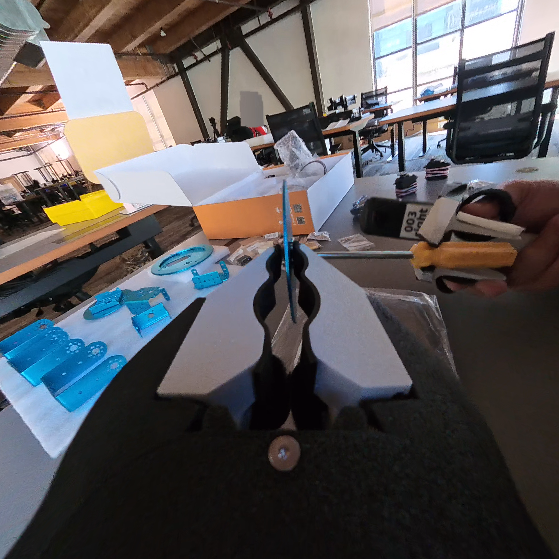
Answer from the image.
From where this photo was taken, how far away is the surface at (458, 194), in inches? Around 7.9 in.
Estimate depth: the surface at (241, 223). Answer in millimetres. Approximately 564 mm.
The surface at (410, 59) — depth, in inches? It's 187.1 in away.
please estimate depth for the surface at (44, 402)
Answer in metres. Close to 0.308 m.
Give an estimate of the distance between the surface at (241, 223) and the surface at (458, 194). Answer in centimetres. I'd say 42.9 cm.
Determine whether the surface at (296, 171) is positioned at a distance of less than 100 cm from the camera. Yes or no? Yes.
